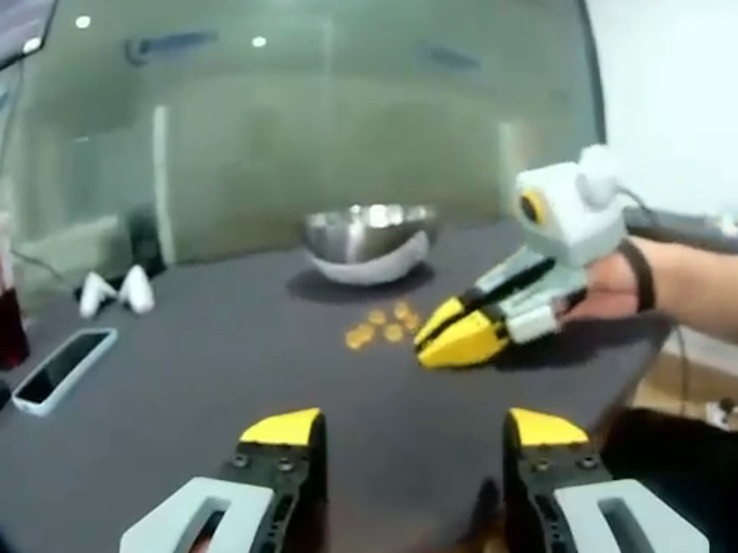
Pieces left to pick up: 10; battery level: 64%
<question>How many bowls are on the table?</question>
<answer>There is one bowl on the table.</answer>
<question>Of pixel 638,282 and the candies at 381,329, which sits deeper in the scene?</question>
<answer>The candies at 381,329</answer>
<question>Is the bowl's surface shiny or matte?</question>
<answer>Shiny</answer>
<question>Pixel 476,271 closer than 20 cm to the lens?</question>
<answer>No</answer>
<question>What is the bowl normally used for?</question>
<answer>It is normally used for holding or mixing food.</answer>
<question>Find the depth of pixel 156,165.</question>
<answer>58.7 cm</answer>
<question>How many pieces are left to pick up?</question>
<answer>10 pieces</answer>
